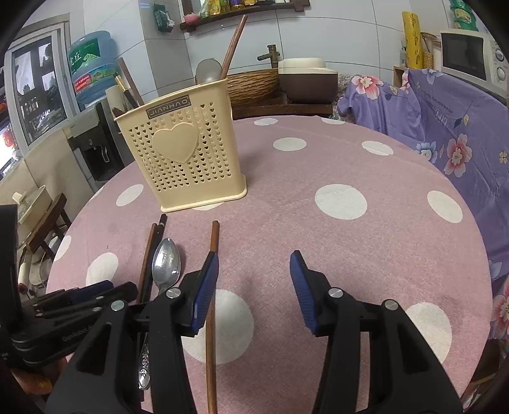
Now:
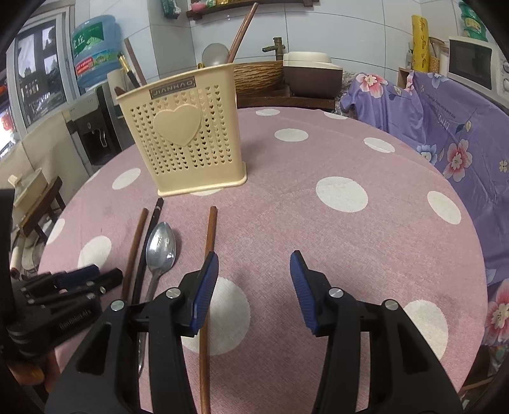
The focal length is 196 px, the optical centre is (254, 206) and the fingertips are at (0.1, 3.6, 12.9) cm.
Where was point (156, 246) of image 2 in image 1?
[161, 262]
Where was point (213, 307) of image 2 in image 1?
[217, 317]
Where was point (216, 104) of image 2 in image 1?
[211, 121]
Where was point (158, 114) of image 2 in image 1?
[156, 133]
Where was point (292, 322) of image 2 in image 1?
[294, 330]
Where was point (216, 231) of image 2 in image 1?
[218, 245]
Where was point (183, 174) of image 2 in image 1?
[184, 190]
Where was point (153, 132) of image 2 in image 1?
[153, 151]
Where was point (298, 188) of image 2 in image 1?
[298, 198]
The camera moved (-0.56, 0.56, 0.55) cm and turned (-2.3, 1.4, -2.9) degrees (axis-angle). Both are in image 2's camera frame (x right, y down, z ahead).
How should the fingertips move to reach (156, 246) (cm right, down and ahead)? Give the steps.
Match in image 1: (161, 262)
Lens distortion: too large to triangulate
Depth by eye ≈ 17.1 cm
Right of the camera ≈ -9.6 cm
Down from the camera ≈ 3.9 cm
Offset = (right, down, depth) − fingertips = (-9.6, 3.9, 17.1) − (0.1, 3.6, 12.9) = (-9.7, 0.3, 4.2) cm
Is that point where the fingertips would close? no
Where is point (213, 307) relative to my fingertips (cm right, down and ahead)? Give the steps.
Match in image 1: (217, 317)
Lens distortion: too large to triangulate
Depth by eye ≈ 14.2 cm
Right of the camera ≈ -3.3 cm
Down from the camera ≈ 8.3 cm
Offset = (right, down, depth) − fingertips = (-3.3, 8.3, 14.2) − (0.1, 3.6, 12.9) = (-3.4, 4.7, 1.3) cm
Is that point where the fingertips would close? no
